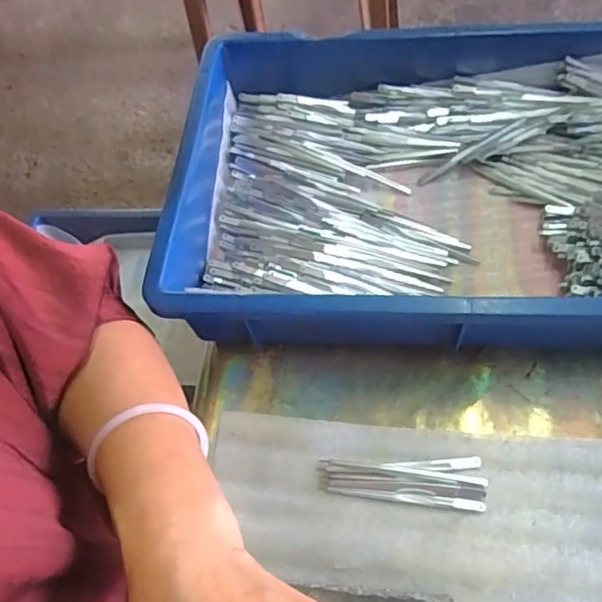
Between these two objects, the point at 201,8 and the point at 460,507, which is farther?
the point at 201,8

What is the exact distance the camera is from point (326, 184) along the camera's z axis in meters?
0.48

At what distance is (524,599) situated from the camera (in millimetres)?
296

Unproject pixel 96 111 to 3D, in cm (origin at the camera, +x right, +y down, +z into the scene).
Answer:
(-55.4, -49.9, 157.1)

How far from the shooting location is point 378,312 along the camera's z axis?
0.34 m

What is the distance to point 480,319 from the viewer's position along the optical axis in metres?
0.34

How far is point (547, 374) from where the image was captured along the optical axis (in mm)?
380

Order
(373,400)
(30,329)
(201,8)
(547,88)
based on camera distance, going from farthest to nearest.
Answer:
(201,8) > (547,88) > (373,400) > (30,329)

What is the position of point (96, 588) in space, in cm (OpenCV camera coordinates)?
(-10.3, 14.6, 25.6)

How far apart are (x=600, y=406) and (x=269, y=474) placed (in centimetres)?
23.7

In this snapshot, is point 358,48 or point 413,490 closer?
point 413,490

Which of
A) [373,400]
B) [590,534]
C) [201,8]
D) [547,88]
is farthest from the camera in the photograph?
[201,8]

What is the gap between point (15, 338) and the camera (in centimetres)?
27.8

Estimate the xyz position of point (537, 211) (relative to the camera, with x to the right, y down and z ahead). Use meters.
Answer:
(0.197, -0.070, 0.453)

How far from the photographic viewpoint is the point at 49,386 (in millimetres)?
294

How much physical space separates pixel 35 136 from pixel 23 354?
148.1 centimetres

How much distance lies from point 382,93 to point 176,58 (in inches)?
50.02

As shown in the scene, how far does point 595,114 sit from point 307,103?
0.830 ft

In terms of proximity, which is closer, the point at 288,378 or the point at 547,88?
the point at 288,378

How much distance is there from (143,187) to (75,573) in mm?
1252

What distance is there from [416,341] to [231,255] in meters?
0.17

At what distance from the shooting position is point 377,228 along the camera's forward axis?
0.46 m

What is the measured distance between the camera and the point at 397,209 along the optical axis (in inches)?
18.59
